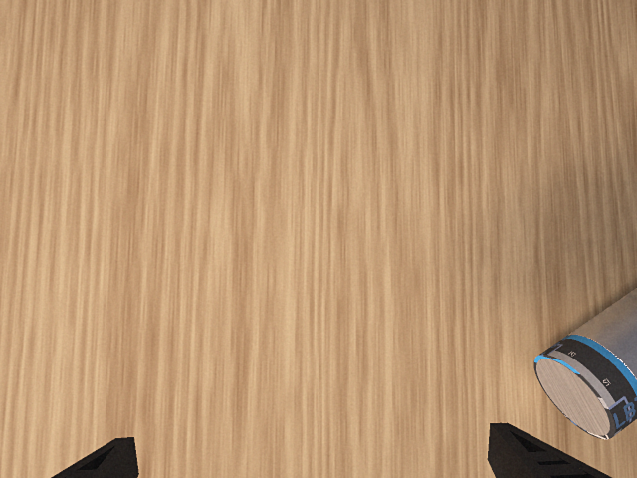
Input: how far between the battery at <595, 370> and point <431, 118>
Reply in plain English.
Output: The direct distance between the battery at <595, 370> and point <431, 118> works out to 107 mm.
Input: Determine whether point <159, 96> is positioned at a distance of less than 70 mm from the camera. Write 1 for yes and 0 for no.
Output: 0
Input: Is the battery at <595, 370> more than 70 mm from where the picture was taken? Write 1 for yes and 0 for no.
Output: 1
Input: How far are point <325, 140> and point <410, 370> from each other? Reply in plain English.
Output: The real-world distance between point <325, 140> and point <410, 370> is approximately 92 mm.
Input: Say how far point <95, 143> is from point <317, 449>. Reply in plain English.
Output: The segment joining point <95, 143> and point <317, 449> has a length of 133 mm.
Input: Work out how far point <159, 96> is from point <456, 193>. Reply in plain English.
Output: A string stretched from point <159, 96> to point <456, 193> would measure 118 mm.
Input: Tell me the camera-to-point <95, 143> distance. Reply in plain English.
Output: From the lens, point <95, 143> is about 156 mm away.
